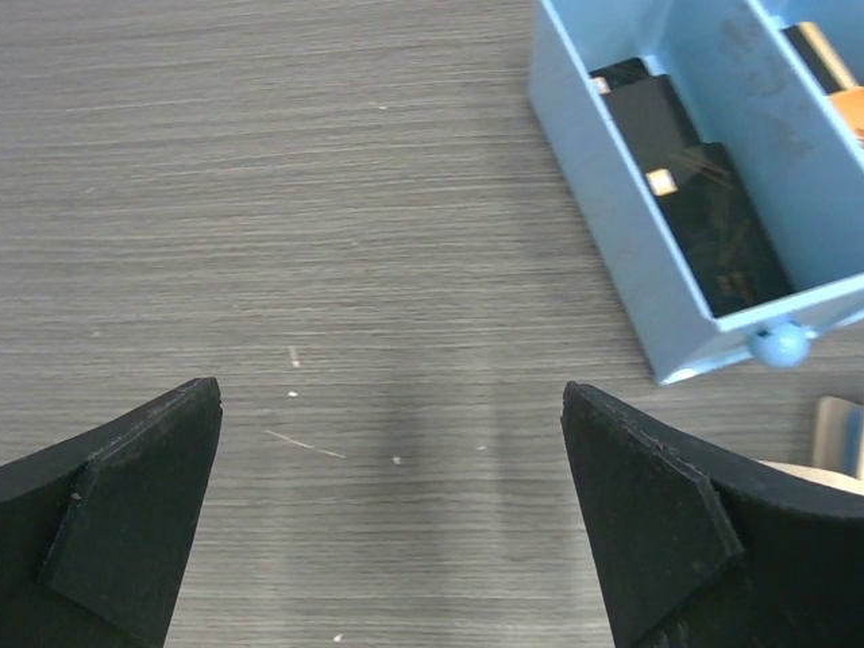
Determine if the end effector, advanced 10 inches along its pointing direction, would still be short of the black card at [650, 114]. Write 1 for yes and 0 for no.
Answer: 0
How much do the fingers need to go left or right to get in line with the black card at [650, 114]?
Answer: Right by 4.6 inches
